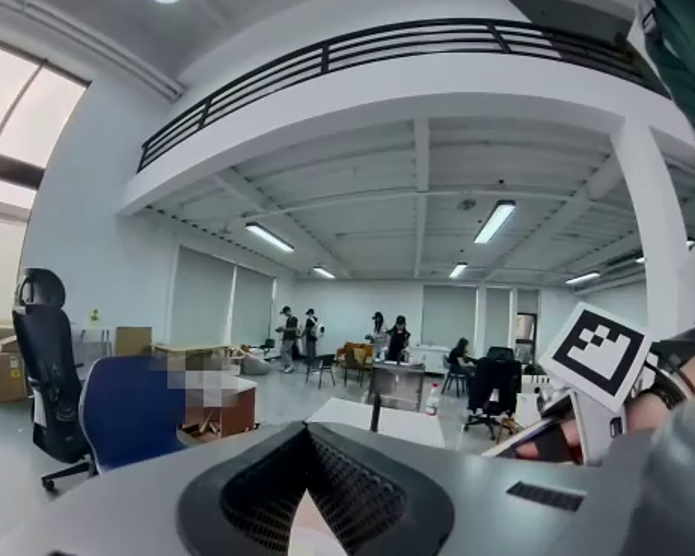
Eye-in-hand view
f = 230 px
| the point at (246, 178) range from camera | 7.7 ft |
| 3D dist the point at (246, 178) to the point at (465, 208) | 7.5 ft |
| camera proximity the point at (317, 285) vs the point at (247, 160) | the point at (247, 160) |
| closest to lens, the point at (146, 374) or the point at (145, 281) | the point at (146, 374) |
